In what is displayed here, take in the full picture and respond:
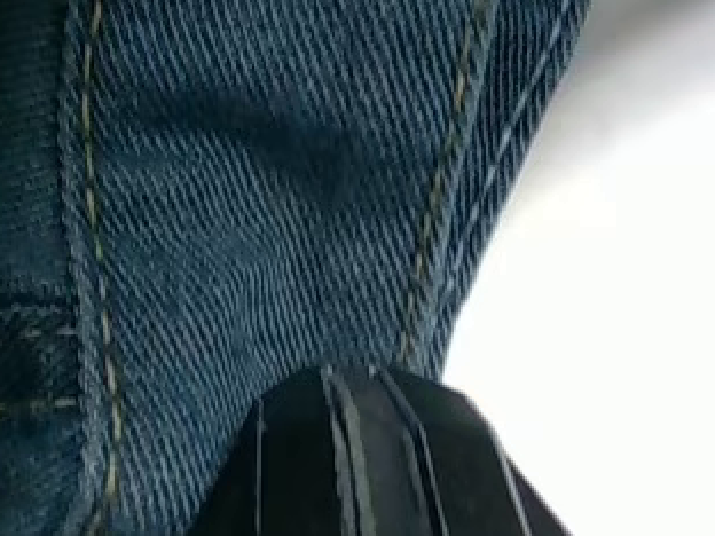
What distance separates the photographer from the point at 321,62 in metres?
0.10

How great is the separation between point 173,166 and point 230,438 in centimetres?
3.0

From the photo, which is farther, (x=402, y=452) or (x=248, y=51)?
(x=248, y=51)

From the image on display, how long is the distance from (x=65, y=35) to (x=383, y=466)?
55 mm

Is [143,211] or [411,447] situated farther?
[143,211]

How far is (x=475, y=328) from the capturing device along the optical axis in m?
0.11

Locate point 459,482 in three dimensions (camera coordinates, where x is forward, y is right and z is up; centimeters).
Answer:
(6.7, 0.8, -1.6)

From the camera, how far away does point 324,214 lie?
0.10m

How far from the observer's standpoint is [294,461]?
0.07 metres

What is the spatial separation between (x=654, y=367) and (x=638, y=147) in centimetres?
3.0

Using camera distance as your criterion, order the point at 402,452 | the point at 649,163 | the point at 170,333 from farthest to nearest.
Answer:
the point at 649,163, the point at 170,333, the point at 402,452

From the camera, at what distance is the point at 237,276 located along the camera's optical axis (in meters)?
0.10

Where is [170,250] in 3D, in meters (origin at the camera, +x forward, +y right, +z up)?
(0.097, -0.020, 0.002)

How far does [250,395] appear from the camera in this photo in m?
0.10

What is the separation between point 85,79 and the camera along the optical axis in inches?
3.71

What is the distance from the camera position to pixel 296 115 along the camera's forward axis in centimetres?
10.1

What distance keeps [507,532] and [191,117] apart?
0.187 ft

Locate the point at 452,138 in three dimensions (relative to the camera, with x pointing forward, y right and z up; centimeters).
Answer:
(10.4, 1.1, 1.5)

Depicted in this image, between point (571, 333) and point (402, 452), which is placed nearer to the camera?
point (402, 452)

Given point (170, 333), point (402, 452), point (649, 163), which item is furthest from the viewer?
point (649, 163)

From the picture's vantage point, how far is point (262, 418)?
7.4cm
